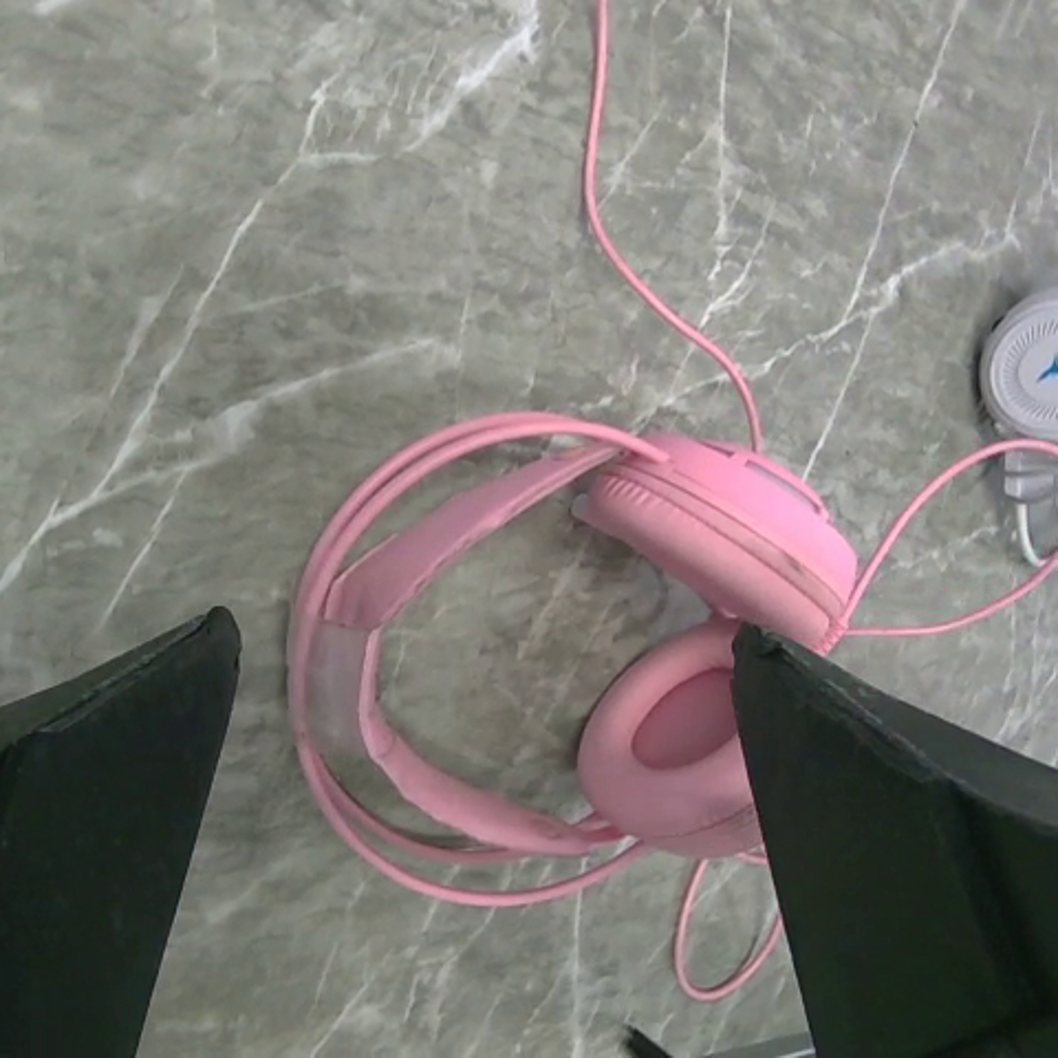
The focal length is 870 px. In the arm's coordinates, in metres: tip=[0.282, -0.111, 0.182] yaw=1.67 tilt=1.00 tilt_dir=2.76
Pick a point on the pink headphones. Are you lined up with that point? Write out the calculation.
Pink headphones: pixel (719, 516)
Spot straight below the gripper: (202, 567)
Gap right in the image ≈ 0.146 m
Gap up in the image ≈ 0.019 m
Image right, in the arm's axes = (cos(yaw), sin(yaw)) = (cos(1.67), sin(1.67)) = (-0.099, 0.995)
Image up, in the arm's axes = (-sin(yaw), cos(yaw)) = (-0.995, -0.099)
Move = gap right · image right + gap up · image up = 0.146 · (-0.099, 0.995) + 0.019 · (-0.995, -0.099) = (-0.033, 0.143) m
Target = tip + move = (0.282, -0.111) + (-0.033, 0.143) = (0.249, 0.032) m
Length of the move = √((-0.033)² + 0.143²) = 0.147 m
Lined up (within 0.02 m)? 0.147 ≥ 0.02, so no
